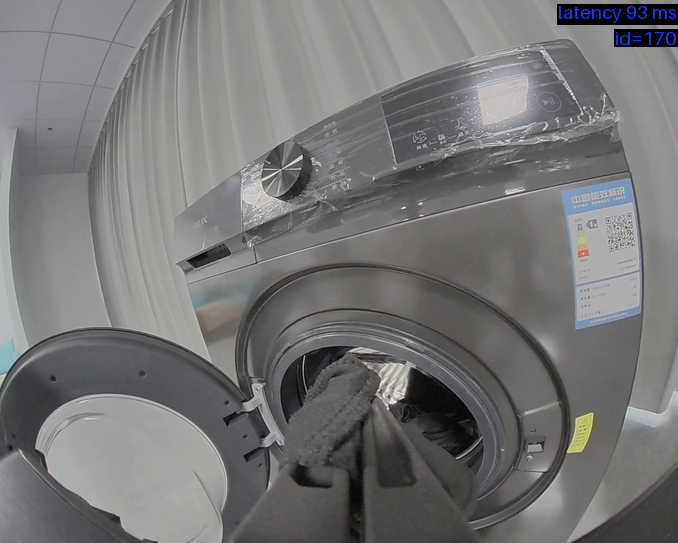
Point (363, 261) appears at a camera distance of 8.6 inches.
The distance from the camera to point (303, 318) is 11.2 inches.
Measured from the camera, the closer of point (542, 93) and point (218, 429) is point (542, 93).
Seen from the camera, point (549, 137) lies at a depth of 4.7 inches.
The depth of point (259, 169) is 10.4 inches.
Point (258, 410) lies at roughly 14.4 inches from the camera.
